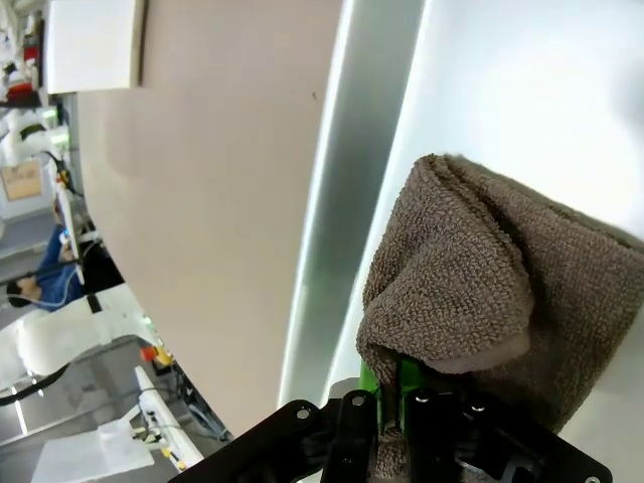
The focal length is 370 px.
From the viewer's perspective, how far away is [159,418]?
3.082 ft

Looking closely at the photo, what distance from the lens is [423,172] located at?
11.8 centimetres

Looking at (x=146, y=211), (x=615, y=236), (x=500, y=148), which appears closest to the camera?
(x=615, y=236)

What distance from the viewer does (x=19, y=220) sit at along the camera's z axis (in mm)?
4058

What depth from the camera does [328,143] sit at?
0.426ft

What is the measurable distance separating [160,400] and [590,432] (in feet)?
3.46

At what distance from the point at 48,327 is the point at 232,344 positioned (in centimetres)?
54.1

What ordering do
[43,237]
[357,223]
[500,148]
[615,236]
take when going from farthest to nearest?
[43,237]
[357,223]
[500,148]
[615,236]

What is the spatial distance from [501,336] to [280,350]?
171 millimetres

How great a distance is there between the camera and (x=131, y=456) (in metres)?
0.79

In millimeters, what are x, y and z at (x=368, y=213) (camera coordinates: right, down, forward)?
(22, -16, 152)

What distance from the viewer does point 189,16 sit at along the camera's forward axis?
218 millimetres

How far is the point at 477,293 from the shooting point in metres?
0.10

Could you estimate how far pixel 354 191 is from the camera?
0.14 metres

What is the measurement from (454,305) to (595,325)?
45 mm

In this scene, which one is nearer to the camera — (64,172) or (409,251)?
(409,251)

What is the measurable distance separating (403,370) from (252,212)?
0.14m

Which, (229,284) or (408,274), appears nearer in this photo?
(408,274)

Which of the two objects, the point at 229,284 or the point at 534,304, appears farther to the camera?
the point at 229,284

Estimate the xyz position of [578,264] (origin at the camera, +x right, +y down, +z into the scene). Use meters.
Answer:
(0.075, 0.003, 0.086)

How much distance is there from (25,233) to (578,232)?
5706 mm

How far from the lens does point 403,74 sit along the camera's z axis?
0.12m

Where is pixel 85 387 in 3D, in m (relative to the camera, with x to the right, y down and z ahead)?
(-2.095, 1.224, 2.710)
